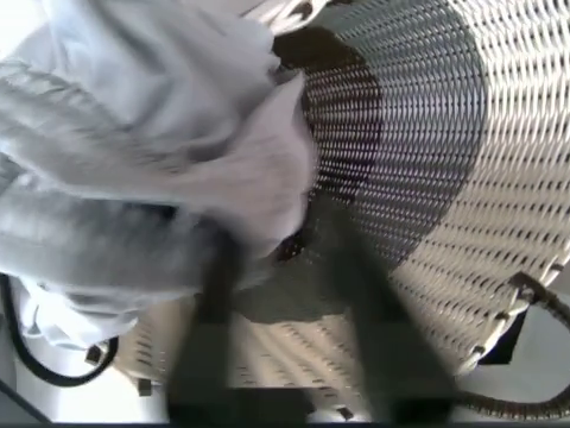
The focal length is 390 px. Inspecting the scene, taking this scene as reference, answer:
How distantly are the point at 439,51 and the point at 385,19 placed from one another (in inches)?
3.31

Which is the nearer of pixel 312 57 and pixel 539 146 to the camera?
pixel 539 146

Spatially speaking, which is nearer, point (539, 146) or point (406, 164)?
point (539, 146)

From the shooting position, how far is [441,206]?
51.0cm

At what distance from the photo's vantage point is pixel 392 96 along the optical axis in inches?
23.76

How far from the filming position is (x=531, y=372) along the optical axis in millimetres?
1094

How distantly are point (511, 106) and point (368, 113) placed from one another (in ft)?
0.665

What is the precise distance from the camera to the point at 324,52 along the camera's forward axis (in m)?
0.586

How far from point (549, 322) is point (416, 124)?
0.819 m

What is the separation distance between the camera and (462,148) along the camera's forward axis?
53.6cm

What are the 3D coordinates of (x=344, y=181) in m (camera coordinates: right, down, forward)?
(0.098, -0.055, 0.652)

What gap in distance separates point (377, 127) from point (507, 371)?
90.7 centimetres

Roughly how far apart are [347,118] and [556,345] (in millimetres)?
886

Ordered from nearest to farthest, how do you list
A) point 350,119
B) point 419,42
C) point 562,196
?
point 562,196 < point 419,42 < point 350,119

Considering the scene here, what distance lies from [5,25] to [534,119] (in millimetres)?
659

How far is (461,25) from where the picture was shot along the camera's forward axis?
46.5cm

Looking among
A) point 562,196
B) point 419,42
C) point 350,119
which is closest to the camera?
point 562,196

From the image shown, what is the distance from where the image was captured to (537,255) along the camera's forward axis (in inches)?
14.93

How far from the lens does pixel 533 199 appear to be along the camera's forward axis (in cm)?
43.4

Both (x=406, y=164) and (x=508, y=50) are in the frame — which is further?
(x=406, y=164)

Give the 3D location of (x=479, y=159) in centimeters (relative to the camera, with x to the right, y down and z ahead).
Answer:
(24.9, -7.0, 51.5)

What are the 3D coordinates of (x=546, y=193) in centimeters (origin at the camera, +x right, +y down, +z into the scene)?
(27.6, -2.2, 42.9)

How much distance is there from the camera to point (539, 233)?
1.310ft
